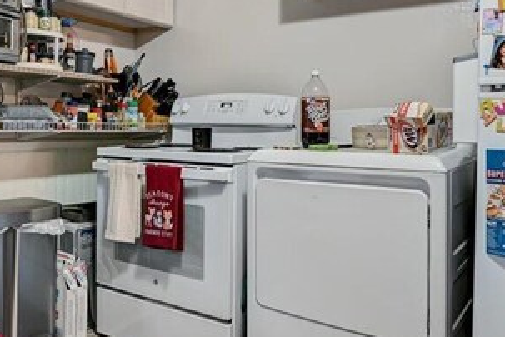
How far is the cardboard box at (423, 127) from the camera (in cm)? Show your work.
Endpoints: (387, 126), (452, 126)
Real span ≈ 23.9 cm
Span in pixels = 452 − 387 = 65 px
Focal length ≈ 490 px
Depth = focal length × real span / span in pixels = 490 × 23.9 / 65 = 180.2 cm
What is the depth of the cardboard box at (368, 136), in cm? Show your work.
Endpoints: (351, 136), (390, 136)
Real span ≈ 15.9 cm
Span in pixels = 390 − 351 = 39 px
Depth = focal length × real span / span in pixels = 490 × 15.9 / 39 = 199.8 cm
